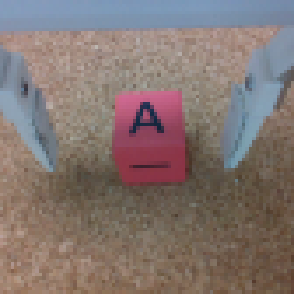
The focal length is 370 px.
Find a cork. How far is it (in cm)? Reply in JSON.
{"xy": [148, 229], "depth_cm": 18.0}
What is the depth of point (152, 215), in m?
0.185
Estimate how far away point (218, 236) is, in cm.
17.5
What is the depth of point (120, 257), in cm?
17.2
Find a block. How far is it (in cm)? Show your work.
Location: (148, 138)
Edge pixels: (148, 92), (148, 180)
Size in pixels = 180 - 92 = 88 px
Physical size: about 4.3 cm
Depth = focal length * physical size / size in pixels = 370 * 4.3 / 88 = 18.1 cm
